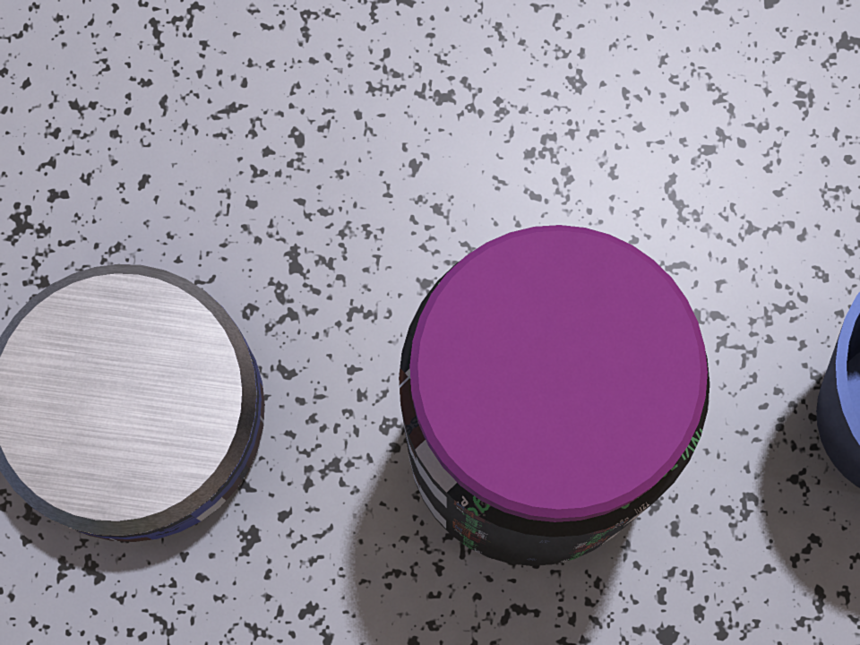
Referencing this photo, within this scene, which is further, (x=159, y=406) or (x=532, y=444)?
(x=159, y=406)

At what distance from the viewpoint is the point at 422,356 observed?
1.450 ft

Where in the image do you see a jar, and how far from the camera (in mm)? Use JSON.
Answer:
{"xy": [550, 392], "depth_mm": 440}

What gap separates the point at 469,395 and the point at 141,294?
157 millimetres

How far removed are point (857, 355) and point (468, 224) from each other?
134mm

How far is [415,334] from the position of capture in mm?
445

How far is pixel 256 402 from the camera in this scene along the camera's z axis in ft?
1.83

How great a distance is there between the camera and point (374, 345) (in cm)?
59.0

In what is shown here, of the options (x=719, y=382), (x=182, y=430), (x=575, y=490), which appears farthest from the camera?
(x=719, y=382)

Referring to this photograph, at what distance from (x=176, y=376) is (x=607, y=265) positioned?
0.17 metres

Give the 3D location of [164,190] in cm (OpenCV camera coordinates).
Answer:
(-8.9, -4.4, 60.1)

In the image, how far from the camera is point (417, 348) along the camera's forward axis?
44.3cm

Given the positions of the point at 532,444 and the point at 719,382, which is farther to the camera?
the point at 719,382

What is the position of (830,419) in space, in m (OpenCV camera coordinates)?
(0.120, 0.029, 0.536)

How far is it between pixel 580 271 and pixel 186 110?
209 mm

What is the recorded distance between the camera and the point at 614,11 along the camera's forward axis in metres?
0.61

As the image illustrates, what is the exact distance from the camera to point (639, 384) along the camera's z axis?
44.0cm

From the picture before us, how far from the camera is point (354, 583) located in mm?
575
